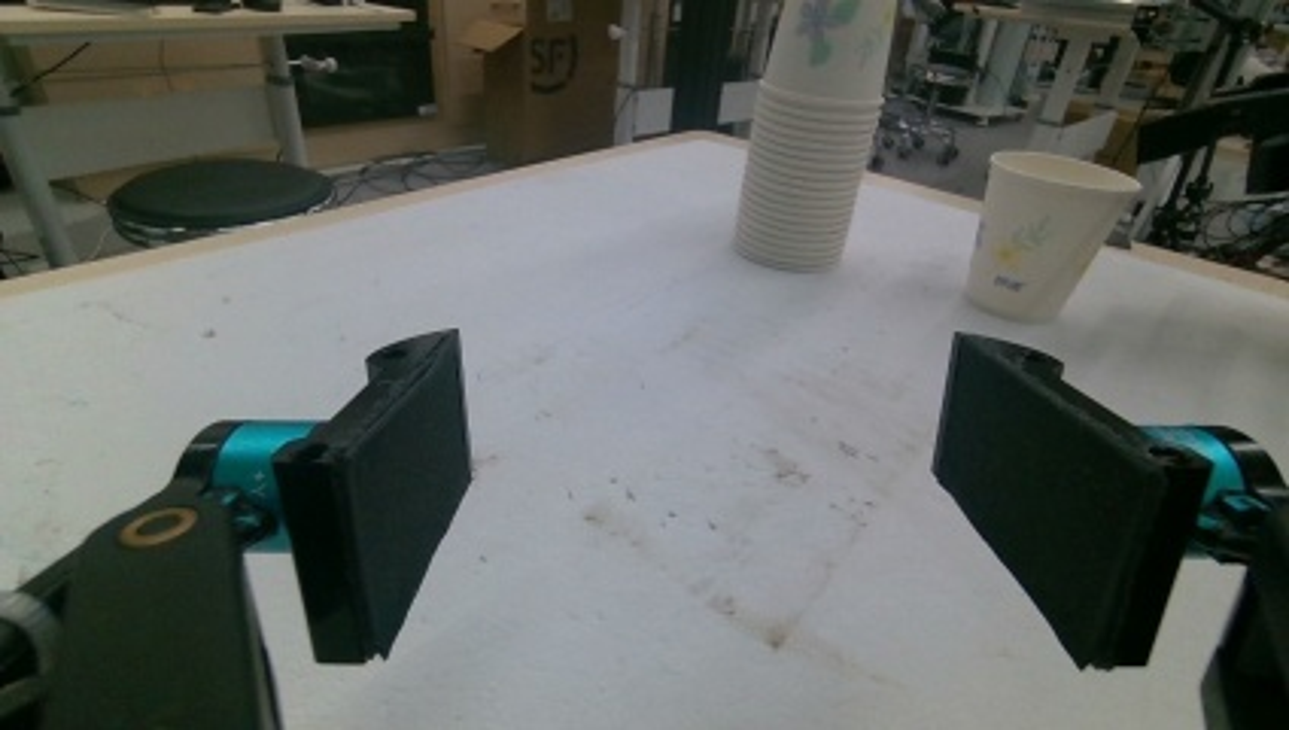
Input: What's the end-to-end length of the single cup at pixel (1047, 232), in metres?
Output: about 0.094 metres
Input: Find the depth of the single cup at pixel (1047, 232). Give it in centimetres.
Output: about 34.5 centimetres
